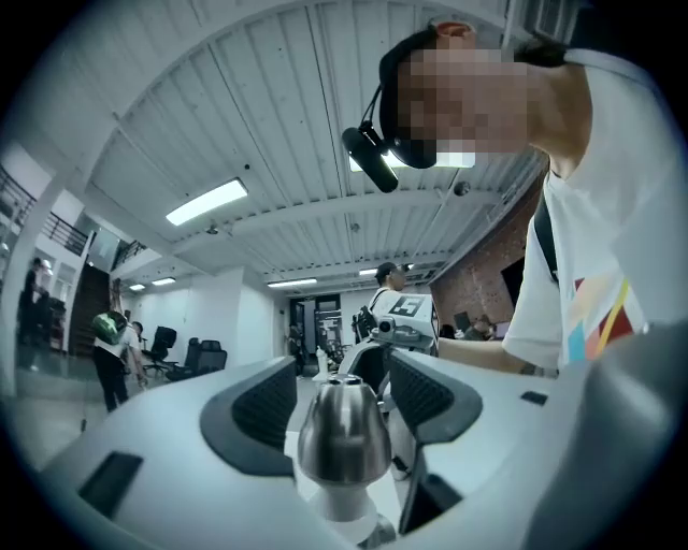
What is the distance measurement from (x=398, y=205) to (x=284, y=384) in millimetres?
2371

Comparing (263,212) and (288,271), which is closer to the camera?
(263,212)

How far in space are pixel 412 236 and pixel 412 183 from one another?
4.478ft

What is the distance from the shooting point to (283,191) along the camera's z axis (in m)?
1.85

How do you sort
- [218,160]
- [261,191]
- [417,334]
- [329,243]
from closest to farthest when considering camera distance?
[417,334] < [218,160] < [261,191] < [329,243]

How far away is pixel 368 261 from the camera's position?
3925 millimetres

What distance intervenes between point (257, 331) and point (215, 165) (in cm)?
345.3

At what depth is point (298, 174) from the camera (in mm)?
1659

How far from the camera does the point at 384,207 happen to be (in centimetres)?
209.8

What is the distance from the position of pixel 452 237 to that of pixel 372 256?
1.88 metres

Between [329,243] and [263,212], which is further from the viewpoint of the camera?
[329,243]

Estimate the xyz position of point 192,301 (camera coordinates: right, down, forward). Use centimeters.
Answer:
(-362.0, 62.3, 304.5)

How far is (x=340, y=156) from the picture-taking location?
4.982ft

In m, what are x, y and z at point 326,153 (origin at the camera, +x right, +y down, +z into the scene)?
(-0.184, -1.289, 1.464)

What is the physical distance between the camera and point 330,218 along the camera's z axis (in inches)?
95.40

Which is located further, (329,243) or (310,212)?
(329,243)

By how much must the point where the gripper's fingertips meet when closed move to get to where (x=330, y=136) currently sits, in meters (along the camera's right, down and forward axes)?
(-0.137, -1.409, 1.188)

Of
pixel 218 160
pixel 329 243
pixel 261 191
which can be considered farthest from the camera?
pixel 329 243

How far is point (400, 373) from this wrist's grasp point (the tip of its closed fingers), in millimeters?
39

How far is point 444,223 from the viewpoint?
2.73 m

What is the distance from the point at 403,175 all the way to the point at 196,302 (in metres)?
4.82

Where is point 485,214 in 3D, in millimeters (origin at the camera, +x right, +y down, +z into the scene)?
(2738, -1188, 2444)

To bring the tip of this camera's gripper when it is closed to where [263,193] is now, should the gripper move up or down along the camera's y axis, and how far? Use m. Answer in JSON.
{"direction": "up", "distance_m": 1.100}

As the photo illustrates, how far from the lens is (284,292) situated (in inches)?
184.30

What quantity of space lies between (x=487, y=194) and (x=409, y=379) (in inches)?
127.24

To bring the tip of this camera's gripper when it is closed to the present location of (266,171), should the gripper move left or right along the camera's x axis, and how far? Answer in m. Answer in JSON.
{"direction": "left", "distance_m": 0.880}

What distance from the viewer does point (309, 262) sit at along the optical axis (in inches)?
146.86
